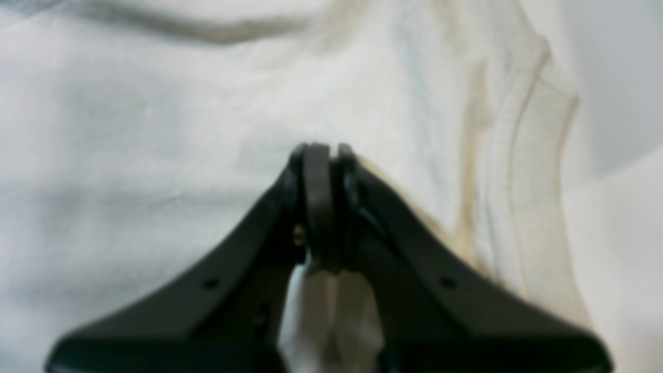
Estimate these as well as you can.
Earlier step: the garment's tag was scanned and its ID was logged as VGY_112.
### whether the surface at column 37, row 103 is farther from the viewer than the surface at column 236, row 265
Reply YES or NO.
YES.

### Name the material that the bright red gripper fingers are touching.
Fabric, but the gripper fingers are black.

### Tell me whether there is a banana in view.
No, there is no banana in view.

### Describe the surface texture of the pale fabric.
Soft, with wrinkles and folds.

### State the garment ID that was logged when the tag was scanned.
The logged garment ID was VGY_112.

